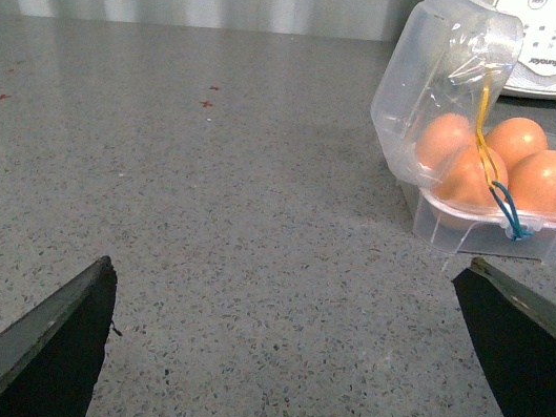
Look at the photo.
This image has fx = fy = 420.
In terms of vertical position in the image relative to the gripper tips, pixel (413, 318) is further down.
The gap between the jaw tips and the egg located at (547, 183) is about 21 cm.
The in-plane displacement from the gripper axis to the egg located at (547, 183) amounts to 16 cm right and 5 cm down.
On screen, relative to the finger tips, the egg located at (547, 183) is higher.
